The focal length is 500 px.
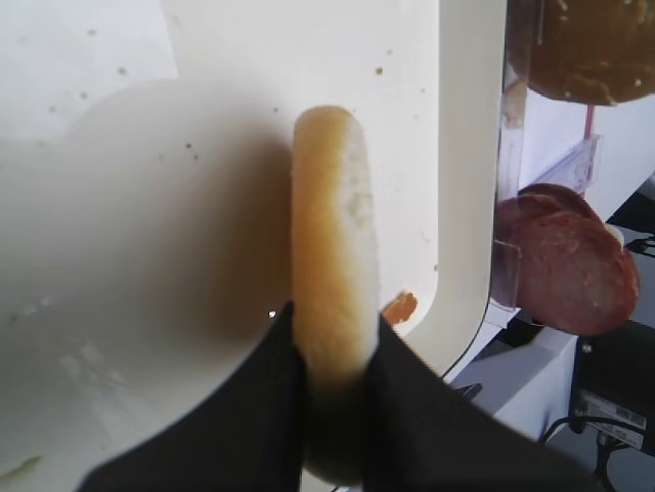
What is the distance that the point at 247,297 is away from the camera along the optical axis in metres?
0.165

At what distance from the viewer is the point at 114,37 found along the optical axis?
115 millimetres

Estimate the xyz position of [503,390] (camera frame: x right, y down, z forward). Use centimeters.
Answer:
(13.5, 12.9, 39.0)

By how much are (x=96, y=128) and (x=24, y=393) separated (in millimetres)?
66

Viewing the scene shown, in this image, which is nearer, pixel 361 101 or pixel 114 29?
pixel 114 29

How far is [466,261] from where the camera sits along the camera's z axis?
245 mm

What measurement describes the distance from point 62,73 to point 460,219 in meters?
0.177

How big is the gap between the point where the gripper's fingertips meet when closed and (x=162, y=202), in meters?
0.058

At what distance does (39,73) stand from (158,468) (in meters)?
0.088

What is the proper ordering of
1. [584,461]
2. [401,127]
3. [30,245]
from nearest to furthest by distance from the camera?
[30,245]
[401,127]
[584,461]

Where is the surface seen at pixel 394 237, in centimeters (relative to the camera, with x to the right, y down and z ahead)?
(2.9, 0.6, 21.9)

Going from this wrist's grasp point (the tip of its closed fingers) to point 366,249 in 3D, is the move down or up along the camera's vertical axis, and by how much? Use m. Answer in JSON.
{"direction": "up", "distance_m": 0.023}

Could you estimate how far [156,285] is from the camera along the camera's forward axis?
0.459 feet

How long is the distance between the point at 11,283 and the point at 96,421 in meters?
0.049

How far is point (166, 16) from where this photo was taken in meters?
0.122

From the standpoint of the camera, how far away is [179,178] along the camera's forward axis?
13.6cm

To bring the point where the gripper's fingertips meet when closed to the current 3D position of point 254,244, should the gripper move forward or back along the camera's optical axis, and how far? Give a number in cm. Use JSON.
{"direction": "forward", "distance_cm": 4.0}

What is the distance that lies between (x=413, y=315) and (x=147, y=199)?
0.158 meters

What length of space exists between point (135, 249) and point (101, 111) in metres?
0.036

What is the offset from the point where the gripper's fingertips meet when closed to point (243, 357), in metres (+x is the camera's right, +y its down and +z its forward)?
(-0.030, 0.018, 0.051)

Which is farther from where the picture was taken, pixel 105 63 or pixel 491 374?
pixel 491 374

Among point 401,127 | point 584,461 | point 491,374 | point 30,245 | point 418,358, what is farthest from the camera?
point 584,461

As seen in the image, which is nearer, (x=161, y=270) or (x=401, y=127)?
(x=161, y=270)

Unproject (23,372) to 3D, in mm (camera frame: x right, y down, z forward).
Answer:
(-73, 36, 121)

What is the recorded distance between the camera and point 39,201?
113 mm

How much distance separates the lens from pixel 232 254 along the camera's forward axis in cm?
15.6

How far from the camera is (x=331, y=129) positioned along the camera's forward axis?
0.100 metres
